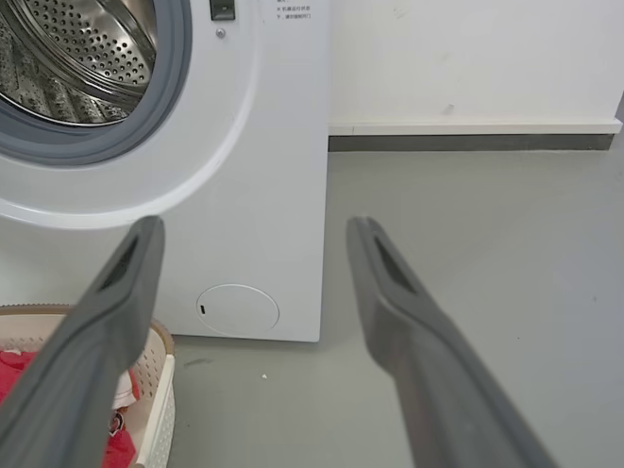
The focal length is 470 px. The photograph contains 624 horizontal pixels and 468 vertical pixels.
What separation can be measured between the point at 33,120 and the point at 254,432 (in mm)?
482

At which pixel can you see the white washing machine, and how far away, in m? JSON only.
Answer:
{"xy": [261, 152], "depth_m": 0.476}

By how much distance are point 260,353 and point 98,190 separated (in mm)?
338

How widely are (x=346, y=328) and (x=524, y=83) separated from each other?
0.703 meters

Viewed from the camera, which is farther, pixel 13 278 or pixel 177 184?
pixel 13 278

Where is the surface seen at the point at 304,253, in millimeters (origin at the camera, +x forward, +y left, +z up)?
(569, 11, -23)

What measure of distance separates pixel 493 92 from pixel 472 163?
16.2cm

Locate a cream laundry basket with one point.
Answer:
(147,396)

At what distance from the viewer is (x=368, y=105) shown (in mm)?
1085

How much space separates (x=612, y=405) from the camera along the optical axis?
0.663 meters

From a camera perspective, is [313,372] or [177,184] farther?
[313,372]

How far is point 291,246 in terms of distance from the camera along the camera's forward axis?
22.09 inches

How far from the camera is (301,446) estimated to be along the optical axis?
1.966 ft

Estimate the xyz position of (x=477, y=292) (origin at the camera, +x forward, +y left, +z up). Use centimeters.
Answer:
(81.9, -26.8, -9.4)

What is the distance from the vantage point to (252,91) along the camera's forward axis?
438 millimetres

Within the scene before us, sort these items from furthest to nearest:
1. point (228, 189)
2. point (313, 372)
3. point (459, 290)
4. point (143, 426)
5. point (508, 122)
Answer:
1. point (508, 122)
2. point (459, 290)
3. point (313, 372)
4. point (143, 426)
5. point (228, 189)

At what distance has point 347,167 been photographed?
111.1 cm

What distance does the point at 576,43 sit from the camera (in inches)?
39.89

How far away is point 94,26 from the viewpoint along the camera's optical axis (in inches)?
29.72
